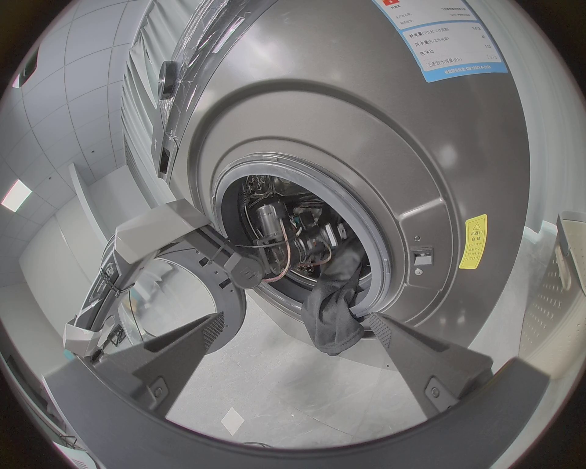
[request] Estimate the distance that separates the point at 224,225 and the point at 249,149. In cm, please. Digits only.
[reply] 18.3
[request] Camera distance of the point at 173,183 (cm)? Digits only.
[reply] 33.0
[request] What distance is there between the point at 180,169 and the point at 384,143 (cm)? Digits only.
[reply] 34.7
[request] Find the depth of the point at 362,104. In cm, please. Digits only.
[reply] 8.3
[request] Roughly how much farther back than the point at 384,143 is the point at 224,225 (cm)? Digits only.
[reply] 21.0
[request] Tell me if the point at 180,169 is farther away than the point at 249,149. (Y/N)
[reply] Y
